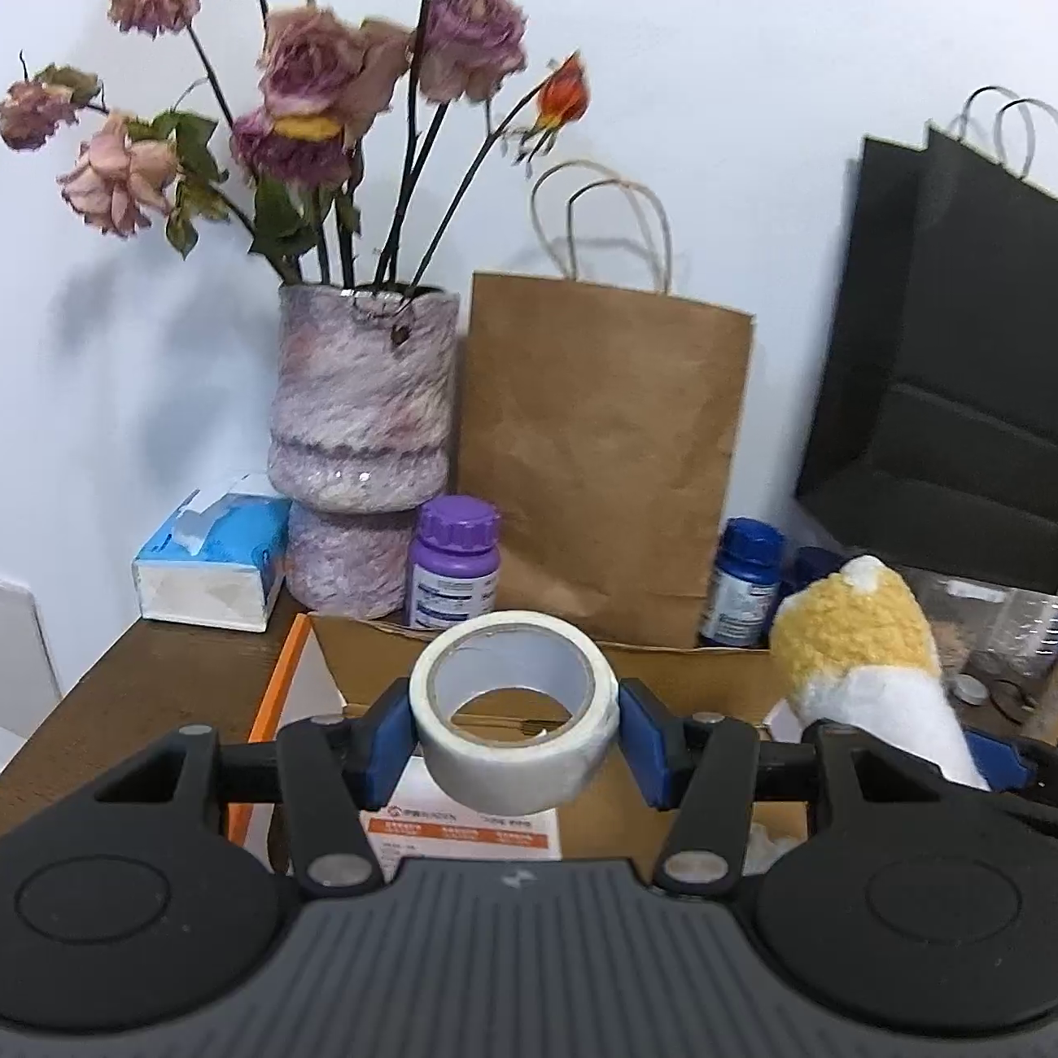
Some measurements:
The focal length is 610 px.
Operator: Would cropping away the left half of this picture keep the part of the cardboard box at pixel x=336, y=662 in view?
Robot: no
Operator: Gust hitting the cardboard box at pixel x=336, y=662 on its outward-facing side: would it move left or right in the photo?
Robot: right
